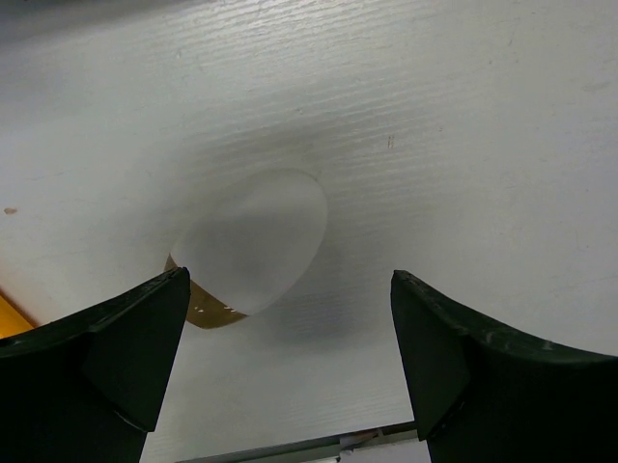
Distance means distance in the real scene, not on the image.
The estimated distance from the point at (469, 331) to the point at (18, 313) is 9.7 inches.
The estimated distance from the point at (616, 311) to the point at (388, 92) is 8.1 inches.
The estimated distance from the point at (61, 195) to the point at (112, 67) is 2.8 inches.
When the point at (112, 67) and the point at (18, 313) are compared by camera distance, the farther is the point at (18, 313).
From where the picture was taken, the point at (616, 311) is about 9.4 inches away.
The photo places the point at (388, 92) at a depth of 7.1 inches.
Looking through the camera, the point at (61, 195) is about 7.6 inches away.
